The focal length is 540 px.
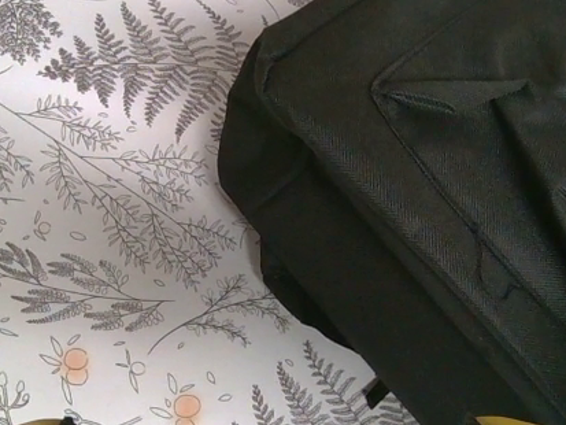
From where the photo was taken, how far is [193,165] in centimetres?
30.2

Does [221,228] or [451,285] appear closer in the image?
[451,285]

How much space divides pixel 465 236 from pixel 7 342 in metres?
0.205

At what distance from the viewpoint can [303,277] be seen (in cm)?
25.6

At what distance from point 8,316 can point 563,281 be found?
23.8 centimetres

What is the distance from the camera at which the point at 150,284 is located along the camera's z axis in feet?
0.884

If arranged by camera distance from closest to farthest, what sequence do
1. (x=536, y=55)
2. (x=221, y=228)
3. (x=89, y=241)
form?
1. (x=536, y=55)
2. (x=89, y=241)
3. (x=221, y=228)

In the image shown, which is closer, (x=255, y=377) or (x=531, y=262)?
(x=531, y=262)

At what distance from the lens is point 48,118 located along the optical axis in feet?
0.932

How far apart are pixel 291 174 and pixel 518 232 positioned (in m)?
0.090

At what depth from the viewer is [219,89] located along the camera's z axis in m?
0.326

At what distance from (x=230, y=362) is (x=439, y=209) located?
135mm

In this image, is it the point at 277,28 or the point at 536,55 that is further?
the point at 536,55

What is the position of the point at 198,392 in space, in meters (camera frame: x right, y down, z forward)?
(-0.042, 0.089, 0.258)

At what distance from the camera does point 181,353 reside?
263 millimetres

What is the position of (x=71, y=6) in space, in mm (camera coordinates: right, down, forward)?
(-123, -120, 313)

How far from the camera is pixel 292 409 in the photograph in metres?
0.270

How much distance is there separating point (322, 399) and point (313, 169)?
130mm

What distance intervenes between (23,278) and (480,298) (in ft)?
0.670

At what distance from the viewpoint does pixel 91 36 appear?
1.018 ft

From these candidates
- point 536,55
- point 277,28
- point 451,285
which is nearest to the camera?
point 451,285

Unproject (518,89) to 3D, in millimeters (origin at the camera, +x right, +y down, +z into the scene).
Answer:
(97, -50, 227)

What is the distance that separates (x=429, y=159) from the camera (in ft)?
0.663
